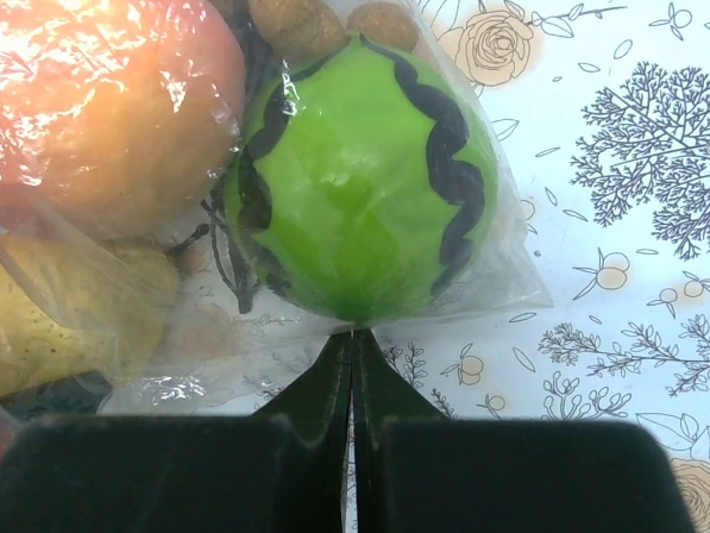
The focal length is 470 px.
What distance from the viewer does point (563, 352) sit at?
0.191 metres

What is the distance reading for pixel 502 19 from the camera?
17.1 centimetres

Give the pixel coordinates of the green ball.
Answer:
[368,188]

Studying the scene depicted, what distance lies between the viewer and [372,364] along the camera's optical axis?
0.108 m

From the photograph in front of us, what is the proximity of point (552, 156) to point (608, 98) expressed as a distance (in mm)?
27

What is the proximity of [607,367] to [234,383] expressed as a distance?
0.545ft

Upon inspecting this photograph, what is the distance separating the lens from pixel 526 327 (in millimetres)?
192

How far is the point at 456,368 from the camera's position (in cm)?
20.1

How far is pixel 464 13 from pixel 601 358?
145 mm

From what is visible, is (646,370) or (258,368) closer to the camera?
(646,370)

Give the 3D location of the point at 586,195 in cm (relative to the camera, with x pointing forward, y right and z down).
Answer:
(17.7, 8.8, -2.7)

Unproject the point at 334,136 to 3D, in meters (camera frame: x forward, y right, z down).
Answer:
(0.114, -0.005, -0.032)

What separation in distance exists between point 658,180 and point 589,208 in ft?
0.084

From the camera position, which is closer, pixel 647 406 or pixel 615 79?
pixel 615 79

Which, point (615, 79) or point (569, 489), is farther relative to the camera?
point (615, 79)

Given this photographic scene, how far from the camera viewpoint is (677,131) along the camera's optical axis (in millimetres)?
167

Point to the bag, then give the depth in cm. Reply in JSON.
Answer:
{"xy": [504, 273], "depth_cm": 18.7}

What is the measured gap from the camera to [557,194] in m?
0.179

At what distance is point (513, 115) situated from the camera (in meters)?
0.176
